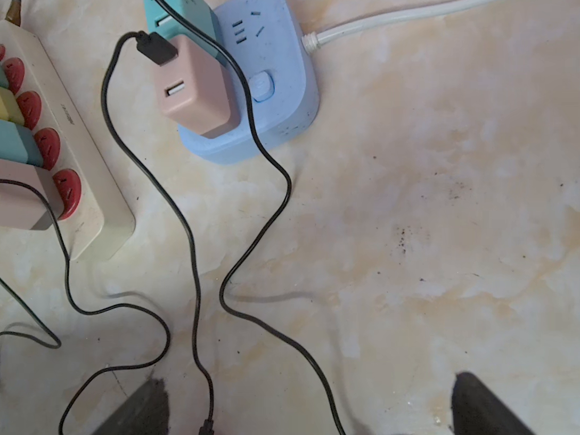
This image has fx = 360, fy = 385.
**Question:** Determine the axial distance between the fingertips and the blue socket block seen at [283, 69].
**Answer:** Something like 17 centimetres.

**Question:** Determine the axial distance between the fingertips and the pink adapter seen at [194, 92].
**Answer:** Something like 13 centimetres.

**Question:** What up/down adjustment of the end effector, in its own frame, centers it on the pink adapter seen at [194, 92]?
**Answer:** In gripper coordinates, the vertical correction needed to align with the pink adapter seen at [194, 92] is 5 centimetres up.

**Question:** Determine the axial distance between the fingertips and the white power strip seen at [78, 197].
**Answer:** Something like 18 centimetres.

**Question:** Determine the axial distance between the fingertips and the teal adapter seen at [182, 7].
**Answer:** Something like 16 centimetres.

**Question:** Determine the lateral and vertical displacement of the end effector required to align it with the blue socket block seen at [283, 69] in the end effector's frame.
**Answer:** Move 2 centimetres to the left and 5 centimetres up.

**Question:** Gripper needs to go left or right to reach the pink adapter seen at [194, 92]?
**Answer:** Left, as far as I can tell.

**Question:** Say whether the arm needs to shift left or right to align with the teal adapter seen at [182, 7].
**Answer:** The answer is left.

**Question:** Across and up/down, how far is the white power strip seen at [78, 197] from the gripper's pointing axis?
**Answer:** The in-plane displacement from the gripper axis to the white power strip seen at [78, 197] amounts to 18 centimetres to the left and 4 centimetres down.

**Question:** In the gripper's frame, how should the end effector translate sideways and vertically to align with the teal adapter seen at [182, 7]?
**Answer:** Aligning the claw with the teal adapter seen at [182, 7] in the gripper's frame takes 7 centimetres to the left and 9 centimetres up.

